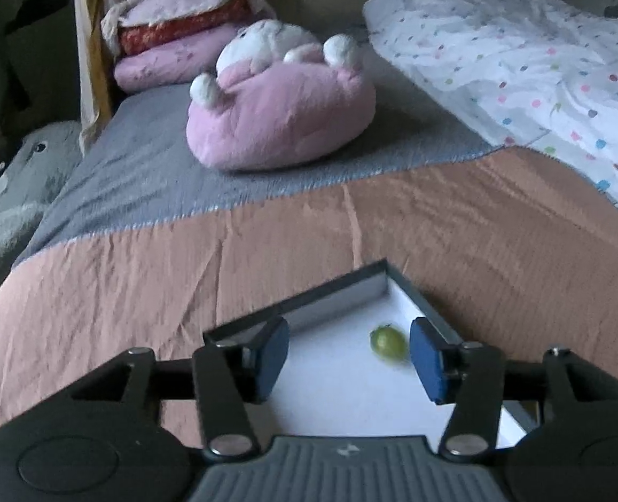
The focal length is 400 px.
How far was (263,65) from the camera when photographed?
0.594 meters

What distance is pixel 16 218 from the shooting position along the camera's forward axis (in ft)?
2.753

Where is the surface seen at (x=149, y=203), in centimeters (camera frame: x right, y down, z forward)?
(-24.6, -7.0, 57.5)

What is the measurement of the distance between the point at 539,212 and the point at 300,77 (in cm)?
38.6

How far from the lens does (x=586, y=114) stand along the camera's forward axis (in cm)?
51.6

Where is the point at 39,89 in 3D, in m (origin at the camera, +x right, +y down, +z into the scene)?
(-1.319, -0.737, 1.469)

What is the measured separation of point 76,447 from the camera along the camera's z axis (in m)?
0.057

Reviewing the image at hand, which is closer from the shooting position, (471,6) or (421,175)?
(421,175)

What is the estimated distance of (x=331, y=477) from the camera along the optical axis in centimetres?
5.3

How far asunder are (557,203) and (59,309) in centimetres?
63.7

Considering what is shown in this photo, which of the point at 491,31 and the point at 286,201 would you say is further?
the point at 491,31

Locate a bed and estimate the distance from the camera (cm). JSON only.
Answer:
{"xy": [458, 229], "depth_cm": 43.0}

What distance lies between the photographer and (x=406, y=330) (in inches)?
13.62

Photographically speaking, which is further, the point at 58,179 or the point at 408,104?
the point at 58,179

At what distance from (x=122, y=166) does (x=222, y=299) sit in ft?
1.483

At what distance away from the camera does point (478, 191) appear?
1.570 ft

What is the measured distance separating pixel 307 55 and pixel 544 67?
465 millimetres

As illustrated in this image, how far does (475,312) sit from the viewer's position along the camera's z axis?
348 mm
